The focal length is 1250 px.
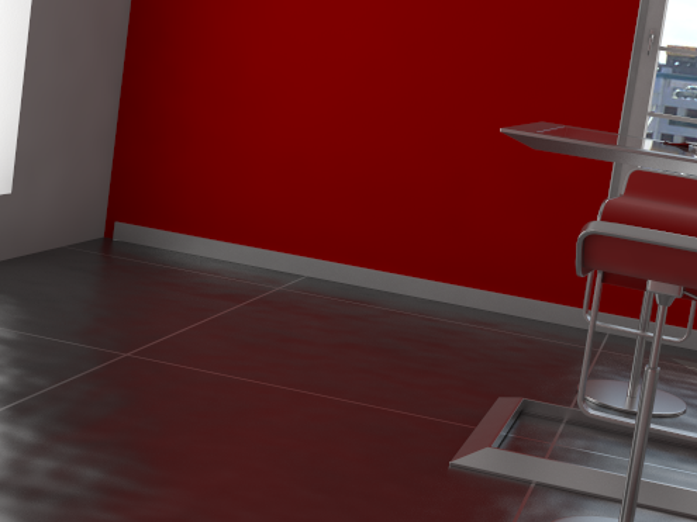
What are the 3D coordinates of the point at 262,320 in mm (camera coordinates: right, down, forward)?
(-347, 240, 5171)

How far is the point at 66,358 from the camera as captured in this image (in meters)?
4.28

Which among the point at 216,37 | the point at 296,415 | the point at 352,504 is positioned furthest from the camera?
the point at 216,37

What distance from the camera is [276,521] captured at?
10.2ft

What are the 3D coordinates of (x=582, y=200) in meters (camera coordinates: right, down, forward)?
(1.09, -0.28, 5.76)

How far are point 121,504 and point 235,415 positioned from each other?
82 cm

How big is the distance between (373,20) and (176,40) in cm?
102

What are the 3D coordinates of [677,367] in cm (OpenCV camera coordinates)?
(141, 46, 528)

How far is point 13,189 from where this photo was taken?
5.62 metres

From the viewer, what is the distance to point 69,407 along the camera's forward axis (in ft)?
12.4

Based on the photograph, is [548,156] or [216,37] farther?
[216,37]

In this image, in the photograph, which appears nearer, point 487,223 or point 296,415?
point 296,415

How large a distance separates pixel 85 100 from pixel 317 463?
10.1 feet

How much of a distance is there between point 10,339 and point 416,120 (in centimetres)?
233

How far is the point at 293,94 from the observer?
20.1 feet

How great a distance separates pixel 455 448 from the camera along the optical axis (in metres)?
3.84

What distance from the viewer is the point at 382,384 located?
444 centimetres

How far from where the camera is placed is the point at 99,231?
646 centimetres

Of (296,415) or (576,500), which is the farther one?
(296,415)

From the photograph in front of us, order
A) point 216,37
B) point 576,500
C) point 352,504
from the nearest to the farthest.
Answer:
point 352,504, point 576,500, point 216,37

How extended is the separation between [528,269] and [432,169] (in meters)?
0.66

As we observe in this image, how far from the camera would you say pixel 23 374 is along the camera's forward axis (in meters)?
4.04

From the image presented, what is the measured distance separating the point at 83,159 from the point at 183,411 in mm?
2598
